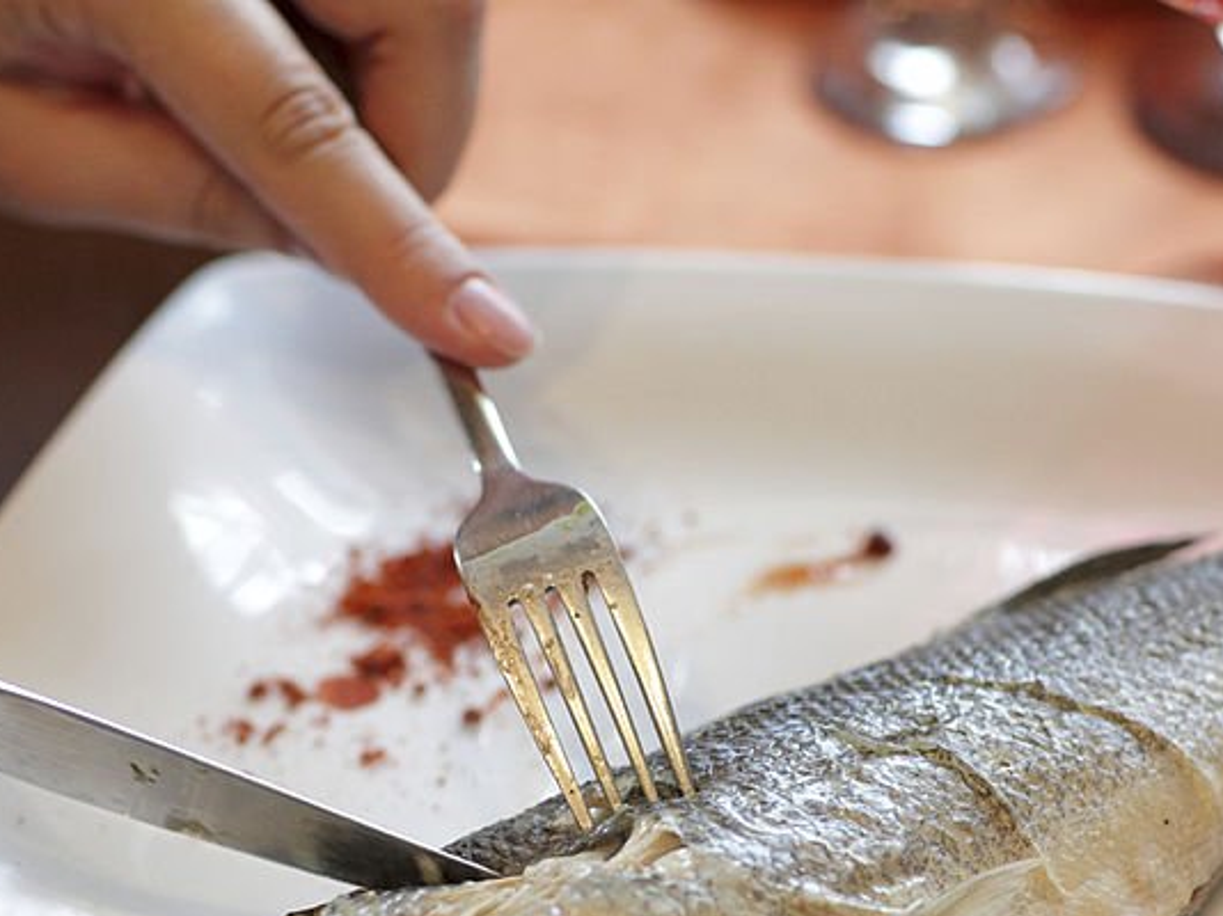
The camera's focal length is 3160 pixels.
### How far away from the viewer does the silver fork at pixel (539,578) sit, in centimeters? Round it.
Estimated at 51 cm.

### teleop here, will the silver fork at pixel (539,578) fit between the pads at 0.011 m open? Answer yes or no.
no

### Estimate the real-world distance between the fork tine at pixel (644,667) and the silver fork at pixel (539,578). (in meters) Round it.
They're about 0.03 m apart.

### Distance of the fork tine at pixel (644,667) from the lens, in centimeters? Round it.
Its depth is about 50 cm.

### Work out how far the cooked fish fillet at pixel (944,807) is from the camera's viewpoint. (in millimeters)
478 mm.

